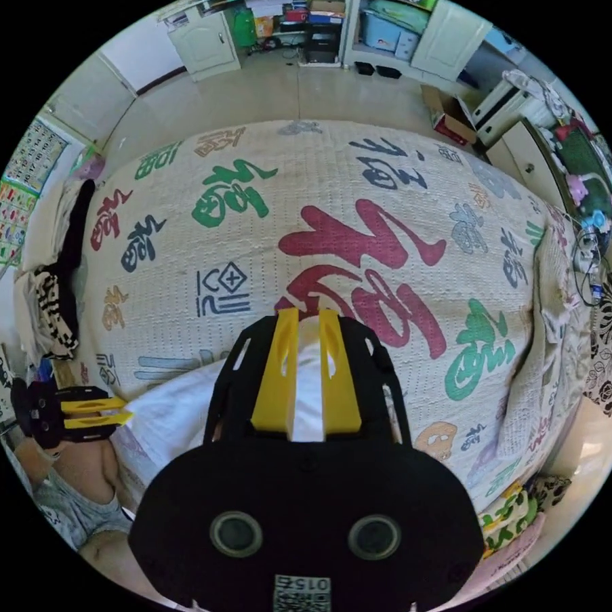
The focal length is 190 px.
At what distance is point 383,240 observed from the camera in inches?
7.11

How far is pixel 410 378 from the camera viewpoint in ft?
0.574

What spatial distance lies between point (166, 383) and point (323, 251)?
0.722ft

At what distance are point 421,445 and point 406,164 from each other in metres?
0.366

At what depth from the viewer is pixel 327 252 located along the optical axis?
18.0 centimetres

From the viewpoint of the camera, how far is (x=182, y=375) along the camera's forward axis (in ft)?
0.551

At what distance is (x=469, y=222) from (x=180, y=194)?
368 mm

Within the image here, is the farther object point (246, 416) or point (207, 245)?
point (207, 245)

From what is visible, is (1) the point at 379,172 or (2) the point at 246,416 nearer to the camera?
(2) the point at 246,416

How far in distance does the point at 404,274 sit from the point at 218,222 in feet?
0.663

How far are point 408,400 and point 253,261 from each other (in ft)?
0.713

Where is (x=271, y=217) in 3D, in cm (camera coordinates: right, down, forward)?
(-3.6, -9.1, 18.2)

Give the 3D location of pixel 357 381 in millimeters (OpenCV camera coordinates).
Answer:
(21, 30, 71)

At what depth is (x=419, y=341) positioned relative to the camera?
175 mm

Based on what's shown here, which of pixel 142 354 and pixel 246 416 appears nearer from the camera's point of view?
pixel 246 416

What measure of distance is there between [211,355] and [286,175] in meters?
0.207

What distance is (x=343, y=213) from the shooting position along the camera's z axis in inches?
7.16

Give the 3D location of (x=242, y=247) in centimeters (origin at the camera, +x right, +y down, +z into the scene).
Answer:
(-6.4, -5.9, 17.9)

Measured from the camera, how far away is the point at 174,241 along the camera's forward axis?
0.585 feet

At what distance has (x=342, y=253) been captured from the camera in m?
0.180

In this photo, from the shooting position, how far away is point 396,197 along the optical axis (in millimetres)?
183
